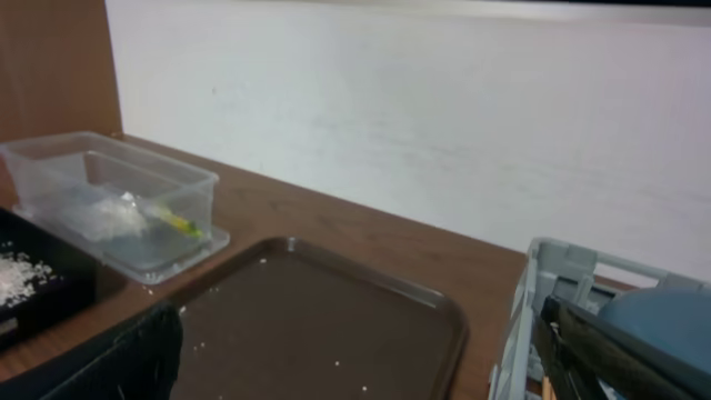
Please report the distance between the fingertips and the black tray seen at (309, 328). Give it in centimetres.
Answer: approx. 31.7 centimeters
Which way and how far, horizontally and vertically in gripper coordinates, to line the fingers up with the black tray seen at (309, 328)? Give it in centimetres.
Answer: left: 4.8 centimeters and down: 21.9 centimeters
